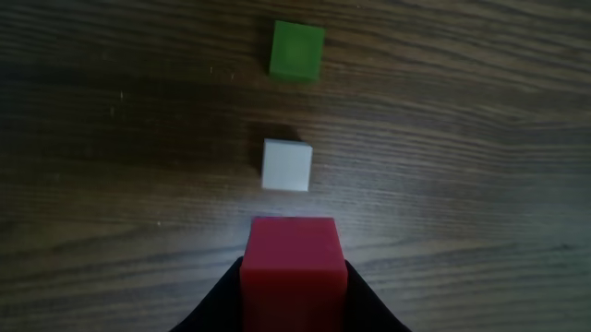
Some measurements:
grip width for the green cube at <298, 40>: 2.5 centimeters
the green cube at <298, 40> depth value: 15.6 centimeters
